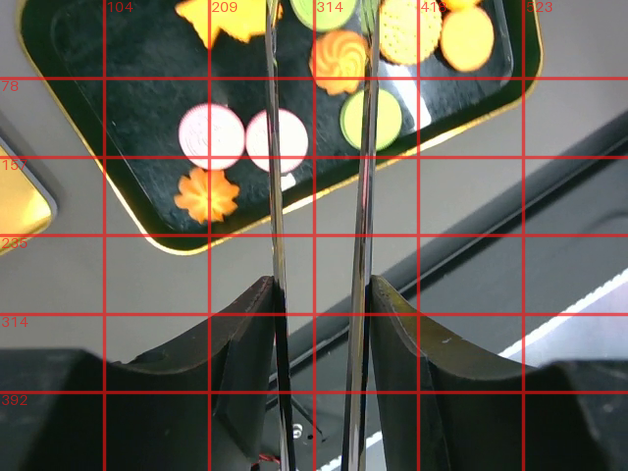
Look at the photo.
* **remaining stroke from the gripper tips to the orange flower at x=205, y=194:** 12.0 cm
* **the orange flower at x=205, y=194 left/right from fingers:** 8.5 cm to the left
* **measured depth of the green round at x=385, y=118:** 28.3 cm
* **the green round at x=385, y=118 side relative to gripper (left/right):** right
